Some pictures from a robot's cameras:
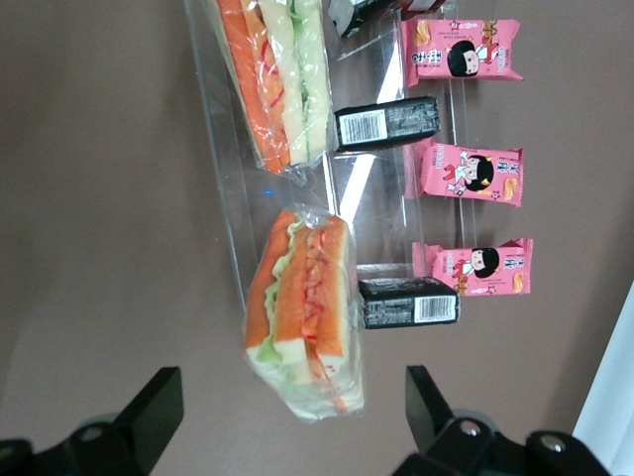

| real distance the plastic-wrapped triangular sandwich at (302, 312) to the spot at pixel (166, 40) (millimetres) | 332 |
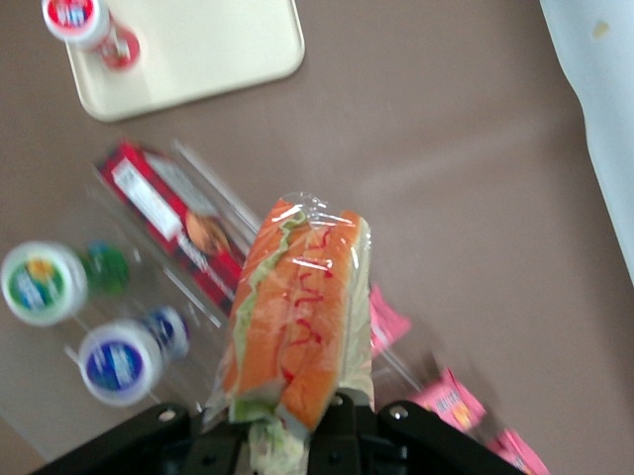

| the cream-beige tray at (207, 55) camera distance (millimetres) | 437 |
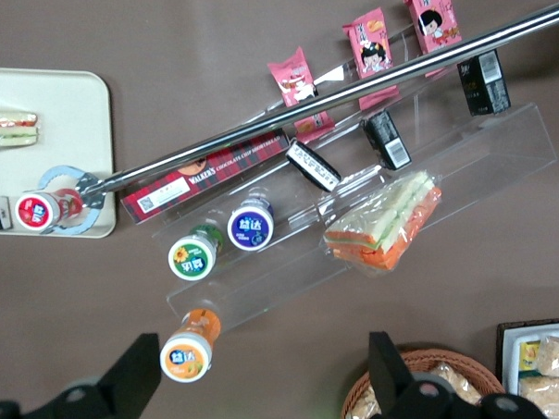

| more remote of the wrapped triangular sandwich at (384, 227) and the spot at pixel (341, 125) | spot at pixel (341, 125) |
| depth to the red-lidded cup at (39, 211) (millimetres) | 494 |
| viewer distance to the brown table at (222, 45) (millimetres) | 553 |
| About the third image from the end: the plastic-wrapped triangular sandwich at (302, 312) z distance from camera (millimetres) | 172 |
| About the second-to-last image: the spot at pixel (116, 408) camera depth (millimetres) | 458 |
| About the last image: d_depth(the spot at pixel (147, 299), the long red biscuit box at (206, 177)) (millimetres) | 155 |
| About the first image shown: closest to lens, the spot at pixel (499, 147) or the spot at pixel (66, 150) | spot at pixel (66, 150) |
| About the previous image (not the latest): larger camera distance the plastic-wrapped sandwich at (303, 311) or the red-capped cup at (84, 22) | red-capped cup |
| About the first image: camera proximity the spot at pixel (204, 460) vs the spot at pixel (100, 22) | spot at pixel (100, 22) |
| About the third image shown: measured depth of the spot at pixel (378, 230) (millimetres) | 341 |
